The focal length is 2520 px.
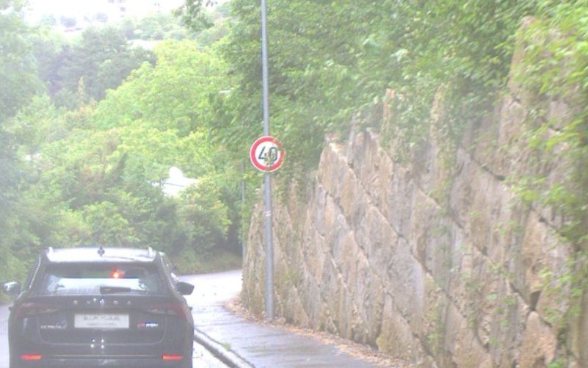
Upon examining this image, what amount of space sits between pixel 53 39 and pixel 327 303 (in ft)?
67.9

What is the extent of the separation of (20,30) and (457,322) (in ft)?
113

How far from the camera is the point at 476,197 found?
24.1 m

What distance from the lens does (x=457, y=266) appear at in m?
25.2

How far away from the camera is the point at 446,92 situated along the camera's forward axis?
26927 mm

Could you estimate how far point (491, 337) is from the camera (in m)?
22.8

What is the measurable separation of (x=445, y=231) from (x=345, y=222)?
38.2ft

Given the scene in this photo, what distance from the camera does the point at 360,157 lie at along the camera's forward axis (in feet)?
120

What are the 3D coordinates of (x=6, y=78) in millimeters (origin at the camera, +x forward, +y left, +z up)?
(54848, 6291, 2303)

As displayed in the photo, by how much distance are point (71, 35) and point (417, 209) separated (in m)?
30.4

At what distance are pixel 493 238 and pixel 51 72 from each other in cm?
4232

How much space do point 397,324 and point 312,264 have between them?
1328 cm

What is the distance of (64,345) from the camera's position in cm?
2253

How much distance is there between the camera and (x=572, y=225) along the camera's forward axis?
19.2m

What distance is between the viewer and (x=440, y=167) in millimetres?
26604

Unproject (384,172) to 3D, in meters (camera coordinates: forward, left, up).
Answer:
(32.07, -1.14, 0.14)

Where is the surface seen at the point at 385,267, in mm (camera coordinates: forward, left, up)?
(31150, -1130, -1030)

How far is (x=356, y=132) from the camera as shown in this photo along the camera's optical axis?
35171 millimetres
